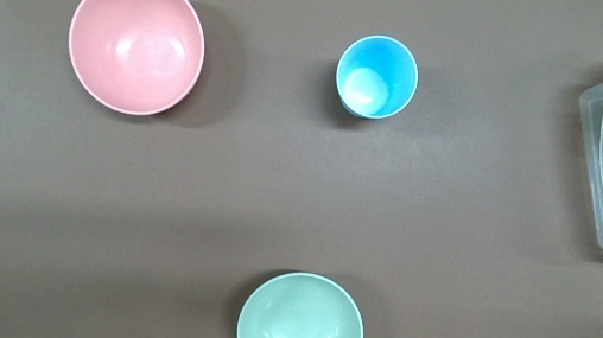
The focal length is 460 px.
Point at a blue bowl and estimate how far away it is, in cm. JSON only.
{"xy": [376, 70], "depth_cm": 49.9}
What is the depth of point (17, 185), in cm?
52.1
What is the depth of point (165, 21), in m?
0.482
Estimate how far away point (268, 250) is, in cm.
53.3
